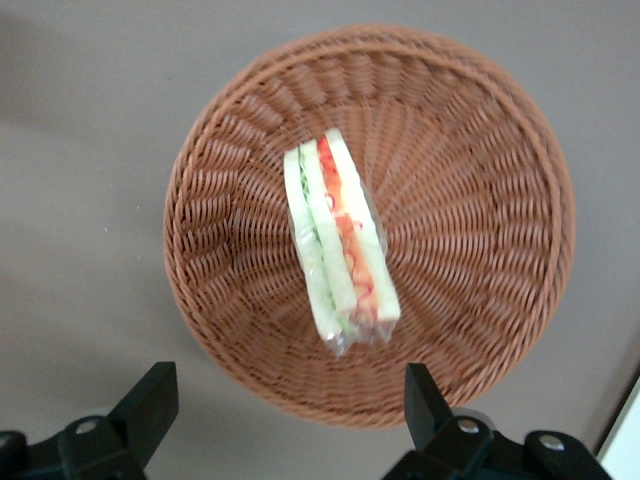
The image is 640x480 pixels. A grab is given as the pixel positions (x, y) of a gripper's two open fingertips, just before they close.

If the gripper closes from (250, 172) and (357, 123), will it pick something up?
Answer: No

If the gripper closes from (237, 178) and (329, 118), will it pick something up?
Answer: No

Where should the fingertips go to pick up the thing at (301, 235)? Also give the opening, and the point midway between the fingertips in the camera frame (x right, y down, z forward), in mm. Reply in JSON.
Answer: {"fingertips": [[281, 295], [414, 240]], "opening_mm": 87, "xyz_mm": [14, 14, 233]}

